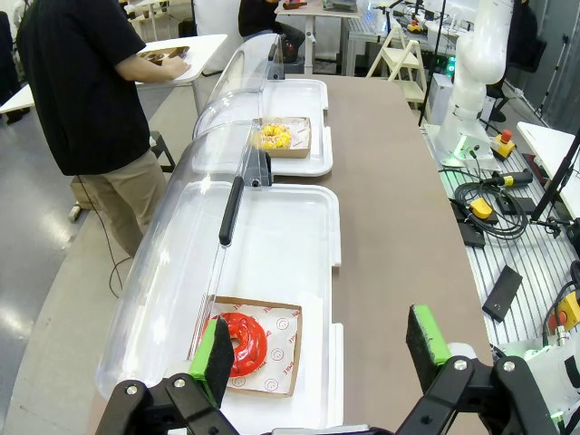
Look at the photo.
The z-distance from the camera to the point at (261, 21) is 2.417m.
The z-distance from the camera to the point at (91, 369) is 1.201m.
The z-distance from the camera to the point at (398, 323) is 0.462m.
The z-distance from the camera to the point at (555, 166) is 0.850m.
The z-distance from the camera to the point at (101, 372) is 0.280m.
